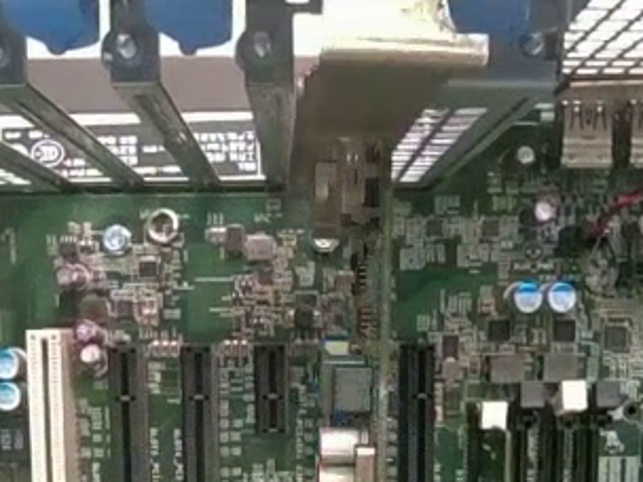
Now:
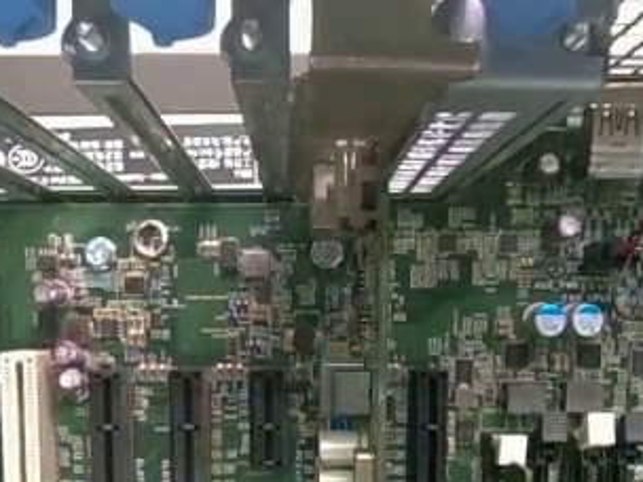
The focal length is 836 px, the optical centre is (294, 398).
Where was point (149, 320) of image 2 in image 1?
[161, 300]
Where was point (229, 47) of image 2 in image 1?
[243, 54]
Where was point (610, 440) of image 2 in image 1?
[582, 406]
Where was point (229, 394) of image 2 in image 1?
[235, 368]
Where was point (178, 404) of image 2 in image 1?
[189, 377]
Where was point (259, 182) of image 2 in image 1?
[261, 174]
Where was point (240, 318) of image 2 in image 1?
[244, 298]
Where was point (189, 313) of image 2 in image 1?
[197, 294]
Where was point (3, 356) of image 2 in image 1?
[29, 333]
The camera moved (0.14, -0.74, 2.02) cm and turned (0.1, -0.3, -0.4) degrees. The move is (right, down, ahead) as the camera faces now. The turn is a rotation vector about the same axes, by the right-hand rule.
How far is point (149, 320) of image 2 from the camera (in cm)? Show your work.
Match in image 1: (161, 300)
Lens distortion: small
Without the rotation = (161, 300) rotated by (-0.1, 0.3, 0.4) degrees = (166, 301)
Parallax in y = 301 - 320 = -19 px
Pixels from centre = 301 - 398 = -97 px
Depth = (focal length * move down - pixels from centre * move ahead) / parallax = (836 * (-0.74) - (-97) * 2.02) / (-19) = (-618.64 - (-195.94)) / (-19) = -422.7 / (-19) = 22.2 cm
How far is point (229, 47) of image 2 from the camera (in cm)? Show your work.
Match in image 1: (243, 54)
Lens distortion: small
Without the rotation = (243, 54) rotated by (-0.1, 0.3, 0.4) degrees = (250, 55)
Parallax in x = 250 - 229 = 21 px
Pixels from centre = 250 - 294 = -44 px
Depth = (focal length * move right - pixels from centre * move ahead) / parallax = (836 * 0.14 - (-44) * 2.02) / 21 = (117.04 - (-88.88)) / 21 = 205.92 / 21 = 9.8 cm
